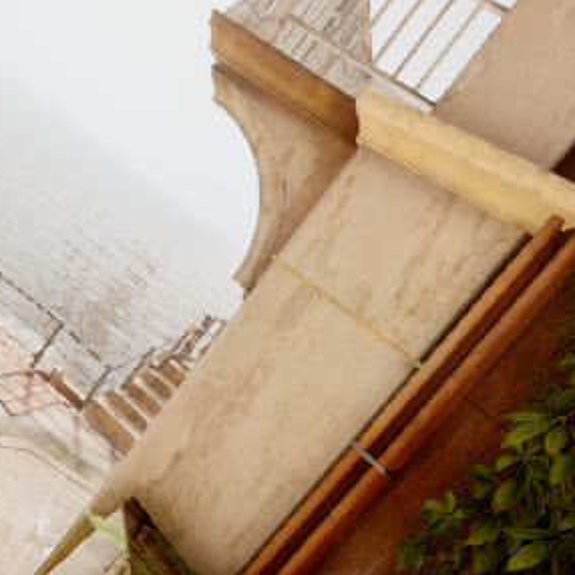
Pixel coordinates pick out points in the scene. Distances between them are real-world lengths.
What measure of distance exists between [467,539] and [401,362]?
2.68 feet

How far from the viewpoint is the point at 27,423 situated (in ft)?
27.4

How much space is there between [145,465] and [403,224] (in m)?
1.87

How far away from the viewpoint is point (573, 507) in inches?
102

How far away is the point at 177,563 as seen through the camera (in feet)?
10.3

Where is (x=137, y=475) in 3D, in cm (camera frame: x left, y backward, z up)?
(86, -349, -108)

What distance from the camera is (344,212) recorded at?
3.48 meters

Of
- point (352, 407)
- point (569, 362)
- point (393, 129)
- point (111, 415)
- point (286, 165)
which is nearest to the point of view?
point (569, 362)

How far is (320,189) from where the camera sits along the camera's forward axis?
379 cm

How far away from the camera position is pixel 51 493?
688cm

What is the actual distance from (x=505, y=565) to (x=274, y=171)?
2319 millimetres

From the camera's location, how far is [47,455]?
7.54 meters

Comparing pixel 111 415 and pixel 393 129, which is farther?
pixel 111 415

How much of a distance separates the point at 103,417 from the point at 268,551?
7.67 meters

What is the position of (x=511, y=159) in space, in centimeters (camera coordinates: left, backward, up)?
(-91, -305, 52)

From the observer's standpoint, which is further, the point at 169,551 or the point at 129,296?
the point at 129,296

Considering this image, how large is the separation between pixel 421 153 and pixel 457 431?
1318 mm

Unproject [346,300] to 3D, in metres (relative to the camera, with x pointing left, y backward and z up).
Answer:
(-0.26, -3.32, -0.08)

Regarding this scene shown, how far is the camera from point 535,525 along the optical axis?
2.63m

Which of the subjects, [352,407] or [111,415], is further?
[111,415]

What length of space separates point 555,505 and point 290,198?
6.75 feet

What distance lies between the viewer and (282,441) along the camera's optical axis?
323cm

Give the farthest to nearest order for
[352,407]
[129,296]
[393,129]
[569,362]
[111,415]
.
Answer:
[129,296] > [111,415] > [393,129] > [352,407] > [569,362]
